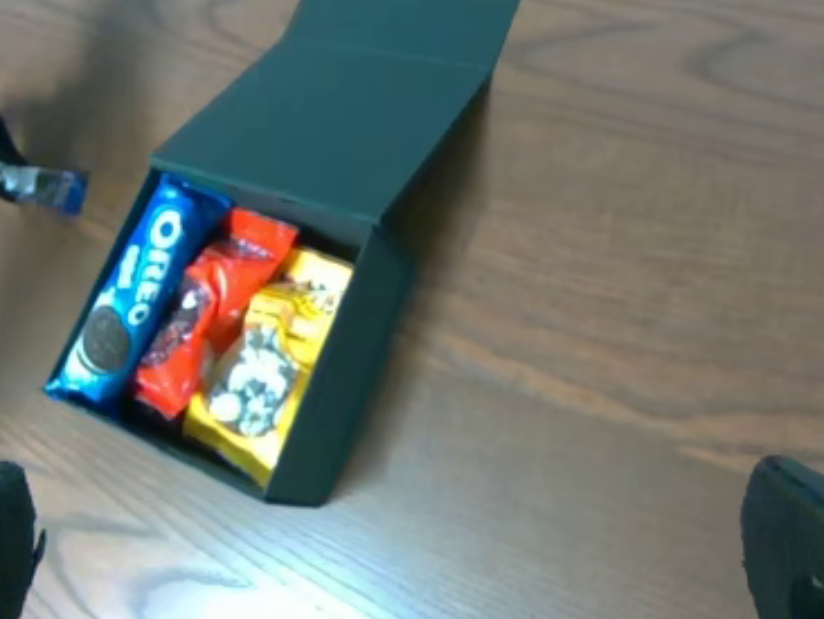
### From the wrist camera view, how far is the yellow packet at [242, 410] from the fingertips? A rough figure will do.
40cm

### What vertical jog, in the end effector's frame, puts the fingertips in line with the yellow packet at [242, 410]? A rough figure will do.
22cm down

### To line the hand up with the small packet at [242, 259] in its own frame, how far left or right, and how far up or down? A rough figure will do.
10cm left, then 15cm down

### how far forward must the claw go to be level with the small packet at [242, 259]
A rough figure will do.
40cm

